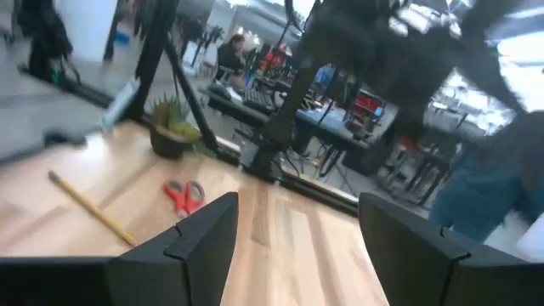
side offset the scissors seen at (x=184, y=195): 176 mm left
